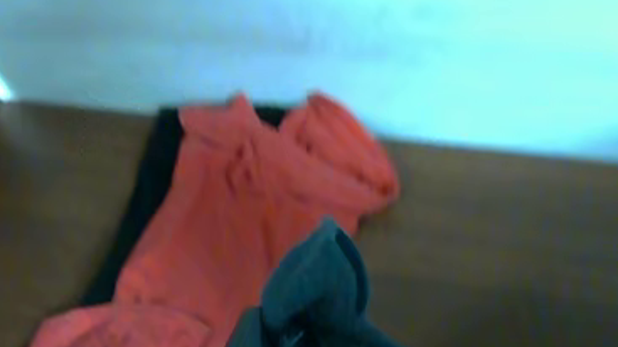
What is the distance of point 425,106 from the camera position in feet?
1.780

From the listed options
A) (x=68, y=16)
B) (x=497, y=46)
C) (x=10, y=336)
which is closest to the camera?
(x=497, y=46)

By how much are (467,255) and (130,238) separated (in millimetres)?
315

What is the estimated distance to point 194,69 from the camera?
1.849 feet

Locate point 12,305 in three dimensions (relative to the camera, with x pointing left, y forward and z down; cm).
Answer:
(28.2, 51.2, 12.6)

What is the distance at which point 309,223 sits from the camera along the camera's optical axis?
51.7 cm

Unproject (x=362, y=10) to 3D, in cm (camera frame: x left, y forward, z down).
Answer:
(-4.5, 45.9, -13.8)

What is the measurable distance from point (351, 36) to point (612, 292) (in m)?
0.311

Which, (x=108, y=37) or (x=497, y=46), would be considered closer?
(x=497, y=46)

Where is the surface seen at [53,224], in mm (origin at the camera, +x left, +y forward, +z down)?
(267, 560, 53)

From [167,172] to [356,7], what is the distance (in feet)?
0.839

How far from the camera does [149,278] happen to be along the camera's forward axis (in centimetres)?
48.8

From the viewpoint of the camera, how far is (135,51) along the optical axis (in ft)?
1.830

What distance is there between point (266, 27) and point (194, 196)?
178mm

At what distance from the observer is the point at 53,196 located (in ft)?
1.907

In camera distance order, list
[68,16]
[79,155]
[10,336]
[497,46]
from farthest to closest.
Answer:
[79,155] > [68,16] > [10,336] > [497,46]

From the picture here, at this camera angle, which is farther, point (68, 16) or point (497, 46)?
point (68, 16)

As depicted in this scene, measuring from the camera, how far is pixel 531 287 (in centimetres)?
48.6

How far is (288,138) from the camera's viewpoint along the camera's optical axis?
0.552 metres

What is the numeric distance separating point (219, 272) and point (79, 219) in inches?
7.02

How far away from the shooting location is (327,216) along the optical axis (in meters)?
0.521

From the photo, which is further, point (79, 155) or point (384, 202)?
point (79, 155)

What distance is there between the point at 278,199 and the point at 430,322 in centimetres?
17.4
